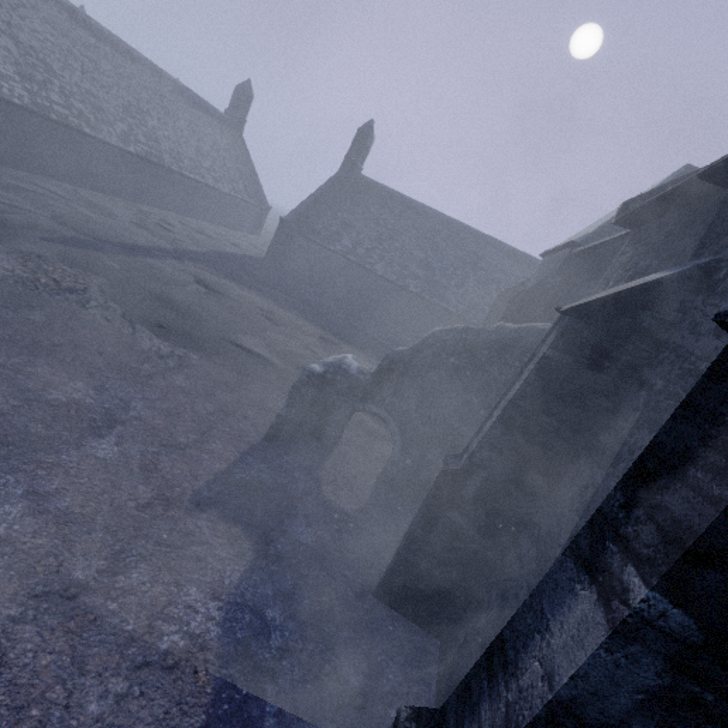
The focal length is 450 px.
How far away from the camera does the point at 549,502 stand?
18.5 feet

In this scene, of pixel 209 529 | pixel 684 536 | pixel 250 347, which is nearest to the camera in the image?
pixel 684 536

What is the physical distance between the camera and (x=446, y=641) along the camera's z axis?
624 cm

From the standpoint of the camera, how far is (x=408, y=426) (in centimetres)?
968

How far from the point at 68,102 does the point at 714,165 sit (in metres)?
29.7

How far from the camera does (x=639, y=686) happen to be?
1587mm

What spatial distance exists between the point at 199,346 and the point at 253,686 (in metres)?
9.19

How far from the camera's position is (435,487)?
20.9 ft

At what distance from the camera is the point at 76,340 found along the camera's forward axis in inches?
360

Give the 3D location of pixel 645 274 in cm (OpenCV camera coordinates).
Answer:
(415, -132, 711)

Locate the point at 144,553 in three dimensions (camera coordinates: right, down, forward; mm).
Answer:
(-2698, 2330, 5269)

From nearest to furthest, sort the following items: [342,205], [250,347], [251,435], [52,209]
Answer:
[251,435] → [250,347] → [52,209] → [342,205]

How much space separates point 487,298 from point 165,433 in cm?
2911

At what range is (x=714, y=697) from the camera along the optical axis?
60.5 inches

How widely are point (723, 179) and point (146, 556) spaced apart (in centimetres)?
820

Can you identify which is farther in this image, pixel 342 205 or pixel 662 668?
pixel 342 205

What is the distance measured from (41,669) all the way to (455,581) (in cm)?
485

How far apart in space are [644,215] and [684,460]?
790 cm

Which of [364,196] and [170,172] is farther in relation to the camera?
[364,196]

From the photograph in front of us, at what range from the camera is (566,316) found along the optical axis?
564 centimetres

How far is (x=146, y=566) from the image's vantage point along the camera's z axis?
5120mm

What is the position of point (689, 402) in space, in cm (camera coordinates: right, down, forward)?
(131, 16, 194)

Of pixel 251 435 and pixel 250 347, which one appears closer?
pixel 251 435
